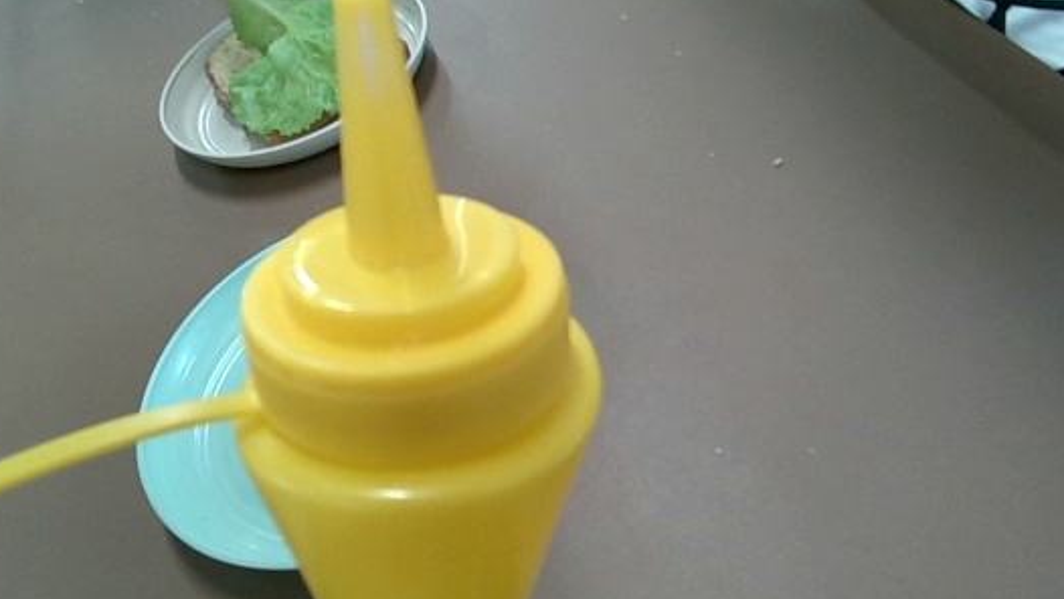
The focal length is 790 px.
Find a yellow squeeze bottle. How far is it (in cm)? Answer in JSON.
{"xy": [427, 377], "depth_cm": 8.1}
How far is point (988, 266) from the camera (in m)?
0.347
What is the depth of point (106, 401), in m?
0.428
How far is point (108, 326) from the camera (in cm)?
46.3
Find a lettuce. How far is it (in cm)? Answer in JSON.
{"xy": [288, 90], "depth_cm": 49.9}
